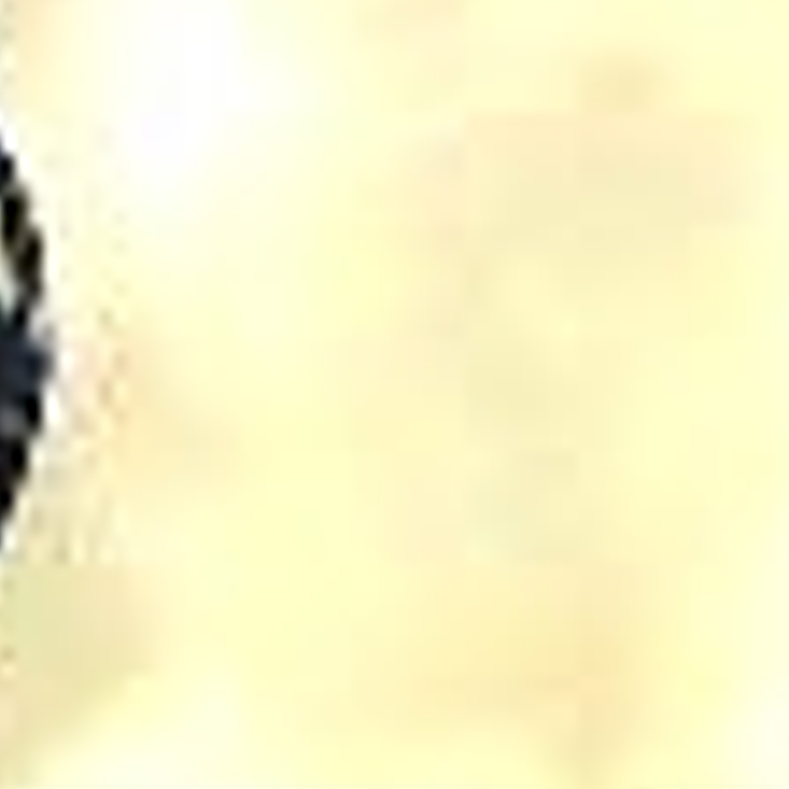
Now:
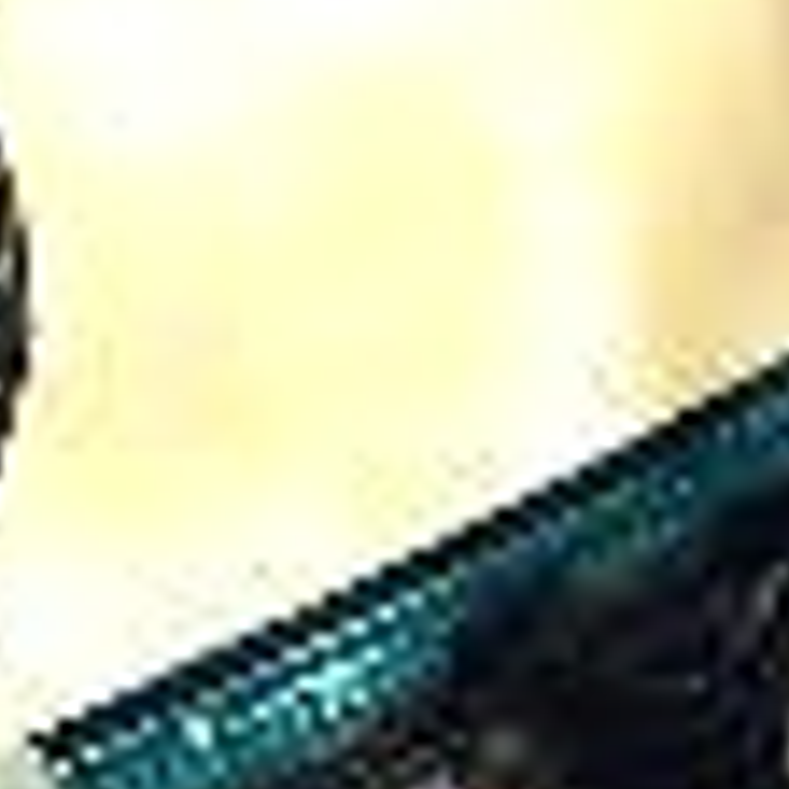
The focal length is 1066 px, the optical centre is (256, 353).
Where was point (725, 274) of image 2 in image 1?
out of view
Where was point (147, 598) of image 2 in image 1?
out of view
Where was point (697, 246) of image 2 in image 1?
out of view
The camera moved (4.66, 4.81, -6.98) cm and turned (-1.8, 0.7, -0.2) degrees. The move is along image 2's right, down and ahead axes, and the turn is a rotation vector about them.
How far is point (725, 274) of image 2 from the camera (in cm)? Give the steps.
Same point in image 1: out of view, so can't triangulate
Depth by eye ≈ 26.5 cm
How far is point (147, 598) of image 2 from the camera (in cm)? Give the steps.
Same point in image 1: out of view, so can't triangulate
Depth by eye ≈ 23.1 cm
